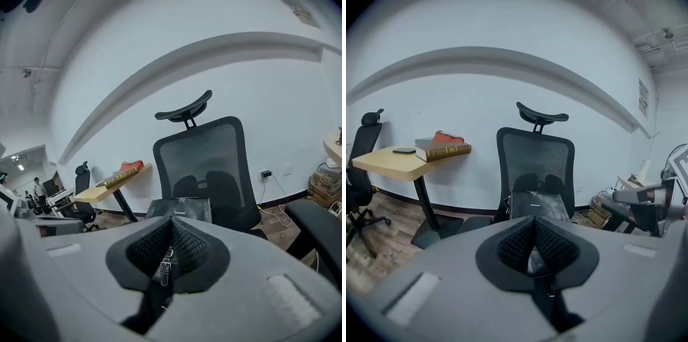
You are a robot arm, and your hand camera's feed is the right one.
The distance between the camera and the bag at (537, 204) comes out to 38.4 centimeters.
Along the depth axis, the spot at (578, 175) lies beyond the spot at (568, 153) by 36.9 centimeters.
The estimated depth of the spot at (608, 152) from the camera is 92.3 centimeters.
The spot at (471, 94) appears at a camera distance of 63.6 centimeters.
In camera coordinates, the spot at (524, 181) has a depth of 51.7 centimeters.
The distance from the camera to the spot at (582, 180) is 100.7 centimeters.
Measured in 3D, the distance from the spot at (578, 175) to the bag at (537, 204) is 84.3 centimeters.
